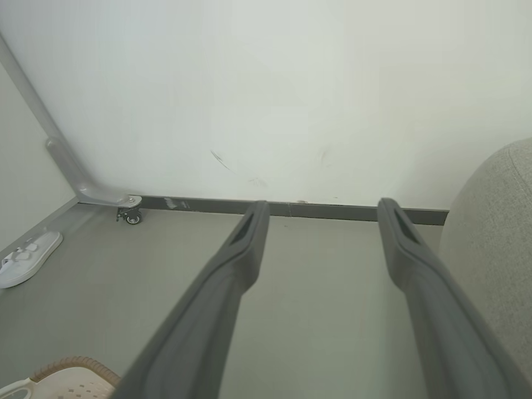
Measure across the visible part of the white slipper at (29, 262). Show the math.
Real size ≈ 7.1 cm
Endpoints: (19, 248), (36, 271)
Apparent size = √((36 − 19)² + (271 − 248)²) = 29 px
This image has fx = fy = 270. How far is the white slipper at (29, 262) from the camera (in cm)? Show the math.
Depth = focal length × real size ÷ apparent size = 270 × 7.1 ÷ 29 = 66.1 cm
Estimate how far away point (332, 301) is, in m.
0.52
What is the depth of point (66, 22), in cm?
52.1
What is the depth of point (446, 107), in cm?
47.9
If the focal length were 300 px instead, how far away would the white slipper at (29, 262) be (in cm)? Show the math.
Depth = focal length × real size ÷ apparent size = 300 × 7.1 ÷ 29 = 73.4 cm
